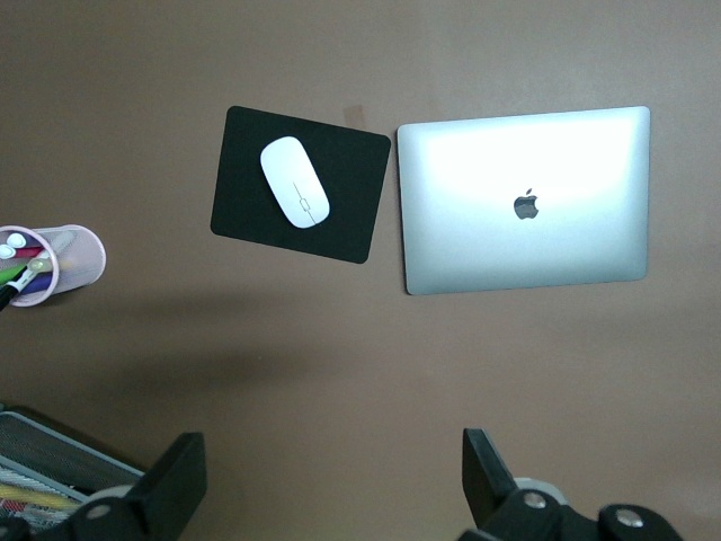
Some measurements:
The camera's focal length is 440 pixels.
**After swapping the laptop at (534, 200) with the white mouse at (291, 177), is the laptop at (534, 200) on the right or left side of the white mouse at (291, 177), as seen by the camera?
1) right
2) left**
2) left

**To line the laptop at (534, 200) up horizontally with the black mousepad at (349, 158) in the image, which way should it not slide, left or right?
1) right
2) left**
1) right

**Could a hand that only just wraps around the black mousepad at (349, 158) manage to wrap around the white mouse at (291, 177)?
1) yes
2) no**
1) yes

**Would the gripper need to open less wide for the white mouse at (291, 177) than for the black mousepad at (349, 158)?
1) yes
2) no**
1) yes

